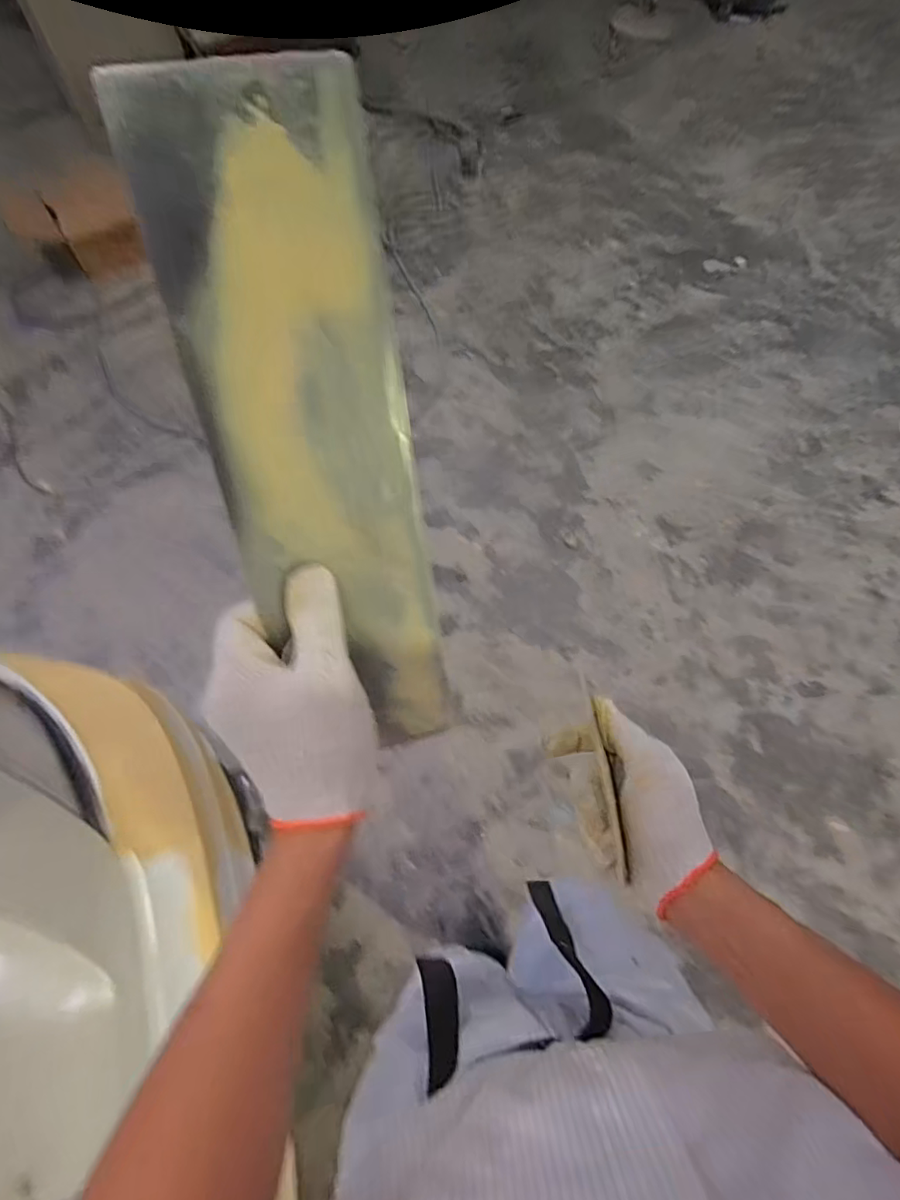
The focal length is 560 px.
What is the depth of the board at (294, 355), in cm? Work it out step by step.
Edge pixels: (258, 53), (387, 742)
Real size ≈ 36.3 cm
Size in pixels = sqrt((387 - 258)^2 + (742 - 53)^2) = 701 px
Depth = focal length * real size / size in pixels = 560 * 36.3 / 701 = 29.0 cm
